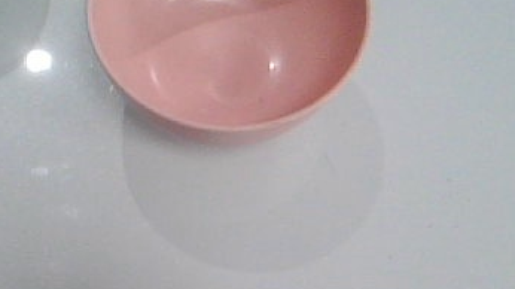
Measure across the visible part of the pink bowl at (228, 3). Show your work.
Actual size ≈ 13.3 cm
Opposite edges: (88, 12), (368, 12)
Apparent size = 368 - 88 = 280 px
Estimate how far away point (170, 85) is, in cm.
38.9
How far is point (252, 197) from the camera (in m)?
0.38
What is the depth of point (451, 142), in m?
0.39
